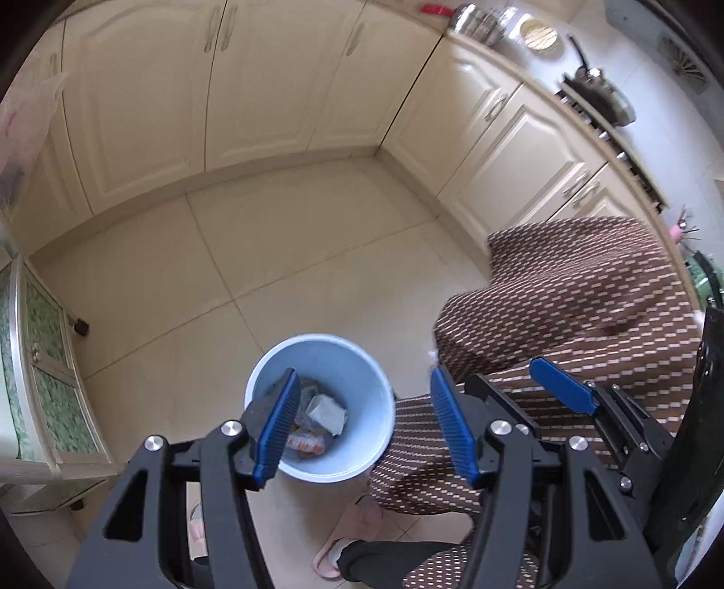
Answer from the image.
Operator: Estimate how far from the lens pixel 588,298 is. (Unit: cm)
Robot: 22.1 cm
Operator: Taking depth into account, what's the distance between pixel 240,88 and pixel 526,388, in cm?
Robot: 94.4 cm
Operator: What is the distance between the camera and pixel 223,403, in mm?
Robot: 578 mm
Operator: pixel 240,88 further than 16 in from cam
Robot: Yes
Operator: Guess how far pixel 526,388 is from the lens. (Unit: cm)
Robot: 21.5 cm
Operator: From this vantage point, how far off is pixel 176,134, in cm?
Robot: 56.8 cm
